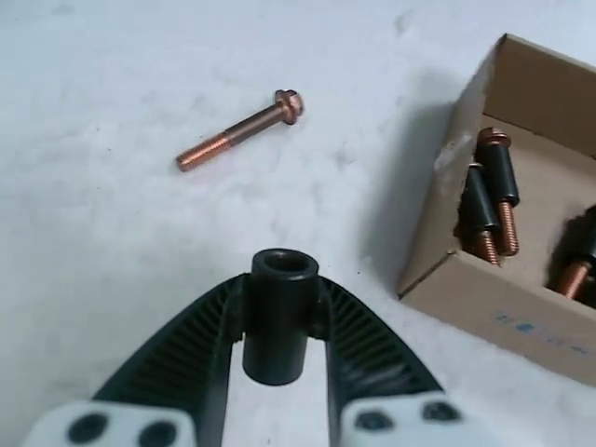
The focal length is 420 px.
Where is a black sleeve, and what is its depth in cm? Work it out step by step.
Position in the image: (277, 321)
Edges: (285, 250), (285, 385)
Span in the image = 385 - 250 = 135 px
True span ≈ 4.1 cm
Depth = focal length * true span / span in the image = 420 * 4.1 / 135 = 12.8 cm
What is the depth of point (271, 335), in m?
0.122
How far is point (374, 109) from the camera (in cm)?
25.6
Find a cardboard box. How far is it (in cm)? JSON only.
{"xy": [503, 298], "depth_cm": 16.1}
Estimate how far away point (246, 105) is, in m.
0.245
